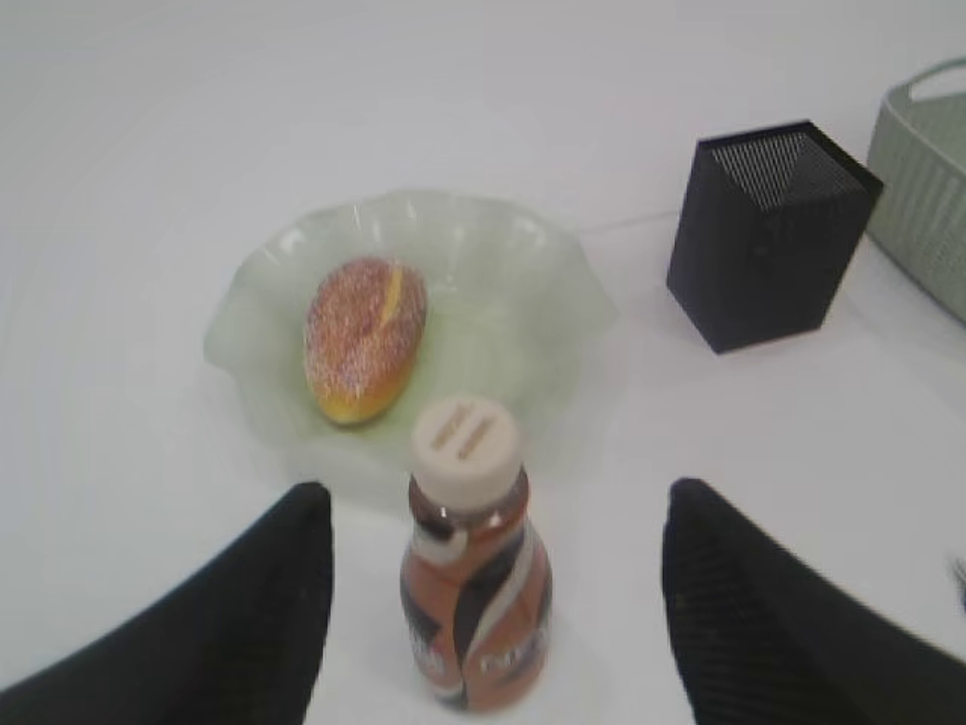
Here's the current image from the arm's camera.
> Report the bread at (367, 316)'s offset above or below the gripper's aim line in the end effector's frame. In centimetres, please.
5.8 centimetres down
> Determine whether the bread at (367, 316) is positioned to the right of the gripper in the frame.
no
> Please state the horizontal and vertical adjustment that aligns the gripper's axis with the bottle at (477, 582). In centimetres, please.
0.5 centimetres left; 8.4 centimetres down
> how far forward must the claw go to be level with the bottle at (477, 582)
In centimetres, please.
9.1 centimetres
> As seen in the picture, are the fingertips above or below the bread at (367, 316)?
below
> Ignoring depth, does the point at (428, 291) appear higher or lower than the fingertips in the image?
higher
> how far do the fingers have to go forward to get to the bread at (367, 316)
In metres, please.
0.271 metres
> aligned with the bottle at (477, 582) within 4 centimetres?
no
